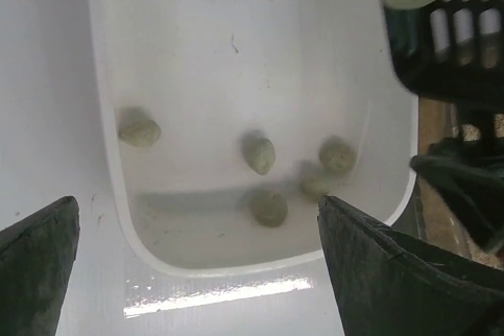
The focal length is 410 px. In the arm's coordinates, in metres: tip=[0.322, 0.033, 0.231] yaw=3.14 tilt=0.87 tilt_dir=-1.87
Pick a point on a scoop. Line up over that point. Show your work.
Scoop: pixel (460, 19)
Going straight down, the gripper lands at: (118, 163)
Gap right in the image: about 0.163 m
Gap up in the image: about 0.088 m
Image right, in the arm's axes = (cos(yaw), sin(yaw)) = (cos(3.14), sin(3.14)) = (-1.000, 0.002)
Image up, in the arm's axes = (-sin(yaw), cos(yaw)) = (-0.002, -1.000)
Move = gap right * image right + gap up * image up = 0.163 * (-1.000, 0.002) + 0.088 * (-0.002, -1.000) = (-0.163, -0.088) m
Goal = tip + move = (0.322, 0.033) + (-0.163, -0.088) = (0.159, -0.055) m
Distance to move = sqrt((-0.163)^2 + (-0.088)^2) = 0.185 m
Already lined up (within 0.02 m)? 0.185 >= 0.02, so no
